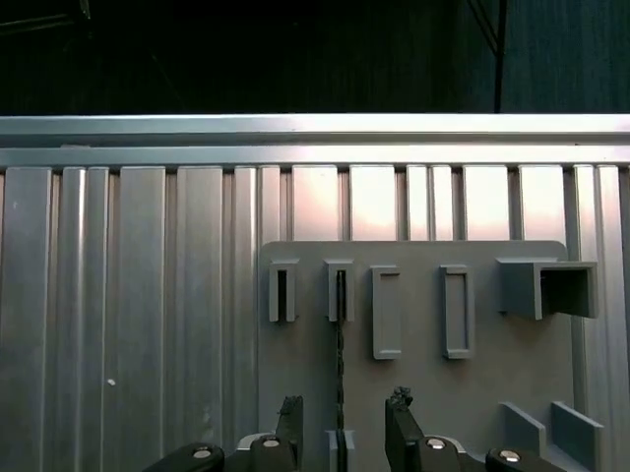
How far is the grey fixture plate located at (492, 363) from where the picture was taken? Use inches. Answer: Close to 10.2 in.
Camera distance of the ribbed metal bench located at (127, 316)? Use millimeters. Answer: Close to 262 mm.
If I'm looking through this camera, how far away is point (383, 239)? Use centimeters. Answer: Approximately 26.6 cm.
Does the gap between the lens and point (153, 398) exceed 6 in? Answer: yes
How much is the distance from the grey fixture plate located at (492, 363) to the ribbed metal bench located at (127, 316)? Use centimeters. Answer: 24.7 cm or so.
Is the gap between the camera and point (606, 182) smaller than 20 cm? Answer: no
